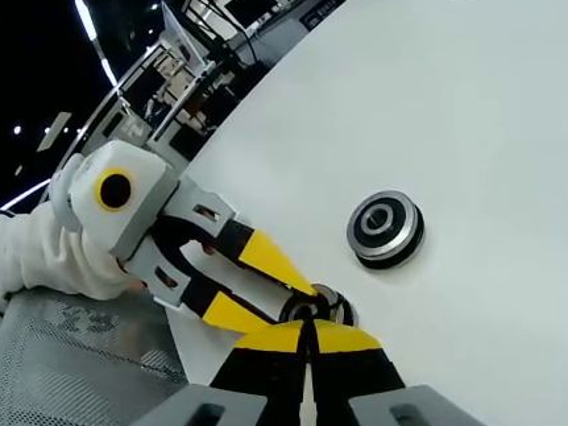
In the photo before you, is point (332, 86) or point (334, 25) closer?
point (332, 86)

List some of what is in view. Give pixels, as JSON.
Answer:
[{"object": "black rubber ring", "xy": [319, 305]}]

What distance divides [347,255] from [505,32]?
26.0 centimetres

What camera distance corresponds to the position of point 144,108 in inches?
128.49

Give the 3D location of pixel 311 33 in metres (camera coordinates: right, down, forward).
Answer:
(0.067, -0.469, 0.624)

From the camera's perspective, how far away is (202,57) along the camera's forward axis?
2.173 feet

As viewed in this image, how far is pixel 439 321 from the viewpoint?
0.354 feet

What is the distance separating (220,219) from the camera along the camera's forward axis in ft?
0.56

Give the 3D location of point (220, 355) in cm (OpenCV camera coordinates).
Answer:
(-5.0, 11.0, 19.2)

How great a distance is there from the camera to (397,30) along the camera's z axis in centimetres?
30.7

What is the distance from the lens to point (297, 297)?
0.15 metres

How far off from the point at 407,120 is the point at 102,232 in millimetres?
240

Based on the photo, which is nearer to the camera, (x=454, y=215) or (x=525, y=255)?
(x=525, y=255)

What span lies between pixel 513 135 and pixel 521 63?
8.4cm

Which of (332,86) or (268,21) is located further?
(268,21)

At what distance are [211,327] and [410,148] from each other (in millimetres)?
212

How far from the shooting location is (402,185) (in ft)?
0.55

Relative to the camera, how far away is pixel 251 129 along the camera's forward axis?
0.44 m
